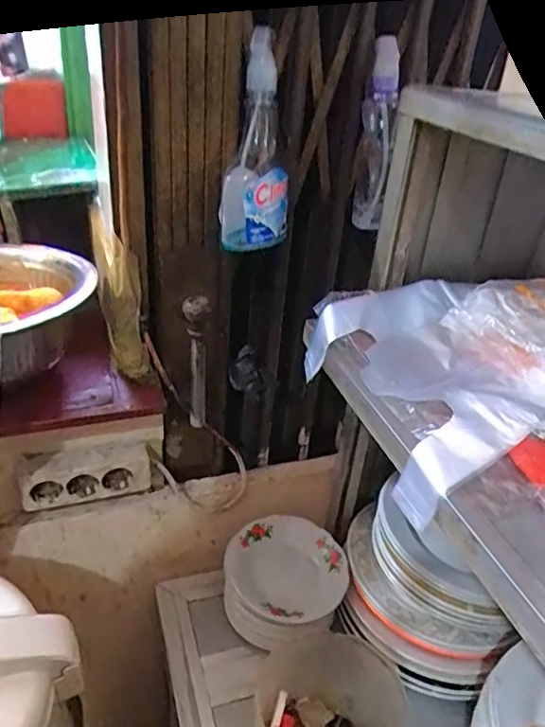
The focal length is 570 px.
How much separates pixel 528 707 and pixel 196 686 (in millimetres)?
364

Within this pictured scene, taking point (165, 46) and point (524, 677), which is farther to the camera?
point (524, 677)

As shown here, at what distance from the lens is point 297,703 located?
651 millimetres

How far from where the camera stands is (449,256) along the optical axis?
2.157ft

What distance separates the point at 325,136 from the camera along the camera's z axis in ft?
2.094

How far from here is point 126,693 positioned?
84.8 cm

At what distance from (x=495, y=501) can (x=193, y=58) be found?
1.539 feet

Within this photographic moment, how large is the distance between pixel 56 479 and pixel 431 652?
0.489 meters

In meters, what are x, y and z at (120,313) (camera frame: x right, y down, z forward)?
(-0.177, -0.058, 0.661)

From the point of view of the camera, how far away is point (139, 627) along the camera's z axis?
2.697 feet

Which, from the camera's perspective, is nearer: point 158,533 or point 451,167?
point 451,167

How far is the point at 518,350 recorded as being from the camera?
1.645 ft

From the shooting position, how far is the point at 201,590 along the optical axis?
78.7 cm

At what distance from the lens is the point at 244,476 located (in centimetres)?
81.3

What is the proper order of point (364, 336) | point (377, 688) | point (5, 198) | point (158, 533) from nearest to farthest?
point (364, 336) → point (377, 688) → point (5, 198) → point (158, 533)

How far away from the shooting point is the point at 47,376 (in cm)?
65.6

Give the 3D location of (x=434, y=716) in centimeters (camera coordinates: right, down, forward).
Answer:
(18.9, 41.1, 66.4)

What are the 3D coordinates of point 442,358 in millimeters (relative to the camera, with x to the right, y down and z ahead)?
(155, -5, 520)

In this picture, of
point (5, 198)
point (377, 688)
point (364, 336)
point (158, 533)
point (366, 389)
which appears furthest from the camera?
point (158, 533)

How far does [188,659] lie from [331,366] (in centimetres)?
41.8

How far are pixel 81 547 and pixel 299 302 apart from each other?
17.12 inches

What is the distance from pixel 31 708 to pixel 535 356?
0.525 metres

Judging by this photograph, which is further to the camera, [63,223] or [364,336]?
[63,223]
